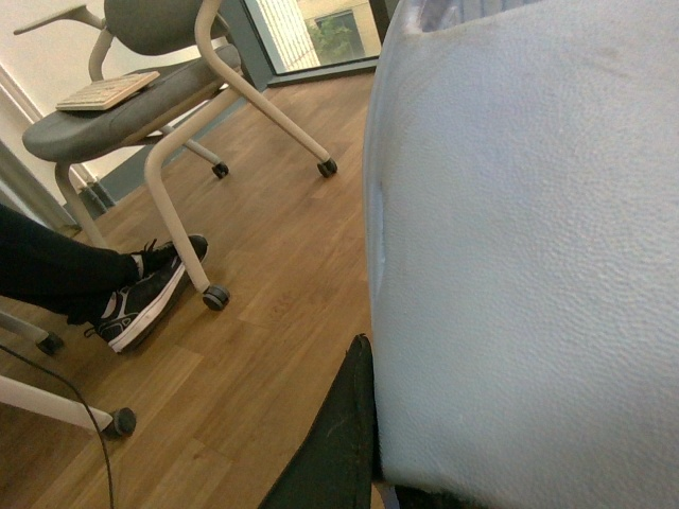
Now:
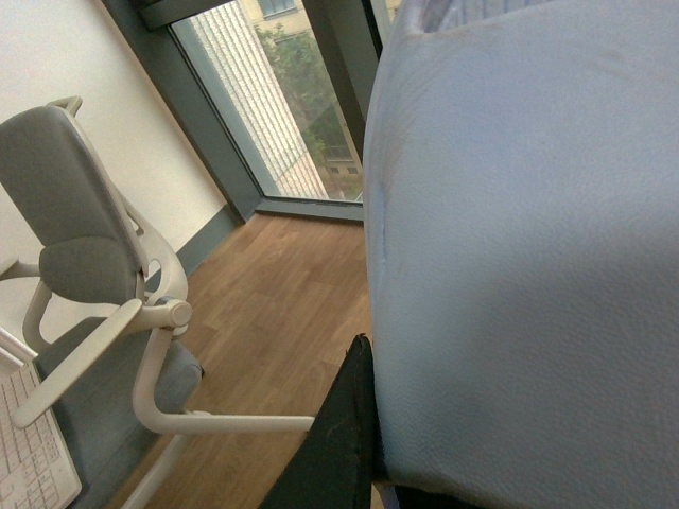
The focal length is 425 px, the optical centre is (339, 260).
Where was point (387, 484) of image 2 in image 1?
on the gripper
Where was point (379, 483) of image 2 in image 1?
on the gripper
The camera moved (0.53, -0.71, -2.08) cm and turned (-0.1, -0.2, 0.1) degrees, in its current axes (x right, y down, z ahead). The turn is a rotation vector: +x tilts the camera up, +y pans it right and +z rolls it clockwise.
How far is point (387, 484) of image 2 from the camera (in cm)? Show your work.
In image 1: it moves with the camera, so can't triangulate
Depth ≈ 6.9 cm
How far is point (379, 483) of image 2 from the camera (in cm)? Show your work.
In image 1: it moves with the camera, so can't triangulate
Depth ≈ 7.0 cm
